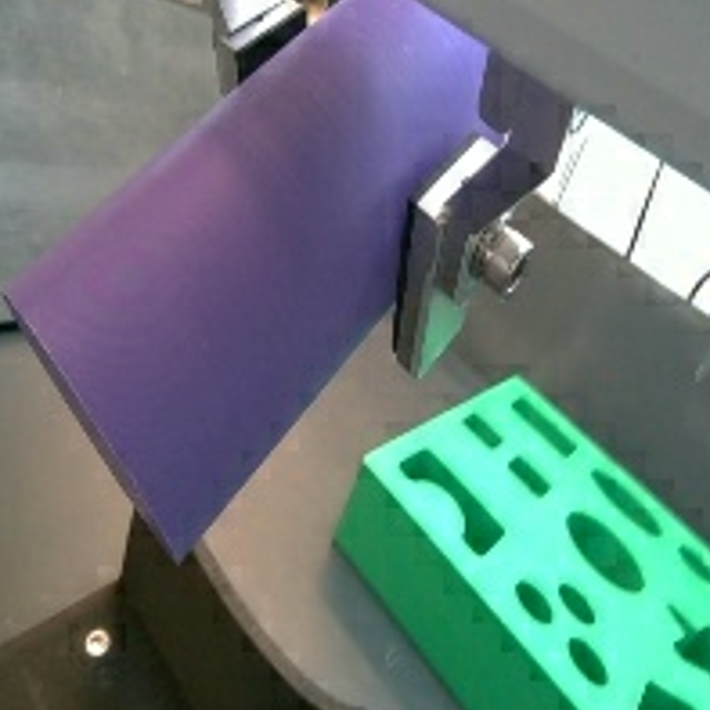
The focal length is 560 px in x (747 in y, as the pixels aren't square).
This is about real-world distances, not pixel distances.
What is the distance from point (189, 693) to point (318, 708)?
0.073 meters

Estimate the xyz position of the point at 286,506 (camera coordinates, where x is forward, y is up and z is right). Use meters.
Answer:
(0.348, -0.071, -0.043)

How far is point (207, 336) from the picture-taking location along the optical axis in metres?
0.097

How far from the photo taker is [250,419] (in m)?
0.103

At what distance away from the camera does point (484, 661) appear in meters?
0.290

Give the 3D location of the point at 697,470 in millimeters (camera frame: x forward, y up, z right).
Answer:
(499, -75, 294)

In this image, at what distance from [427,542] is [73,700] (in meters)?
0.178

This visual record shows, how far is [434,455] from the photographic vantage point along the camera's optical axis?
0.362 m

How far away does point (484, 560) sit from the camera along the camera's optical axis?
307mm

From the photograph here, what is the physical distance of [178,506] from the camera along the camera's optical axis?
0.318 feet

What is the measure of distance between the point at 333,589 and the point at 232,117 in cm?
24.9

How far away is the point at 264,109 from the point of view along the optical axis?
0.113m

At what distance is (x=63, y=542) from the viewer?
264 mm

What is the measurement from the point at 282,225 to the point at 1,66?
364mm

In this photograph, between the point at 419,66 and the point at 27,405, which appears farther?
the point at 27,405

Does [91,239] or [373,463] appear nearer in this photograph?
[91,239]

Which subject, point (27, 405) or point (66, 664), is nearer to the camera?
point (66, 664)

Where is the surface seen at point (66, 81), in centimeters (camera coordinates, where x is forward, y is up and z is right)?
(39.9, 15.1, -21.2)

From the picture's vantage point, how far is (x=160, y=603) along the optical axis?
23.6 centimetres

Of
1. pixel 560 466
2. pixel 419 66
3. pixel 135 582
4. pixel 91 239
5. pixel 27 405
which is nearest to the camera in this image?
pixel 91 239

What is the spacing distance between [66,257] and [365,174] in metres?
0.058

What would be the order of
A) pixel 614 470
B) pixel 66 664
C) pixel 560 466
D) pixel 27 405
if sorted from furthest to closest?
1. pixel 614 470
2. pixel 560 466
3. pixel 27 405
4. pixel 66 664

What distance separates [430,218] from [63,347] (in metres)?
0.070
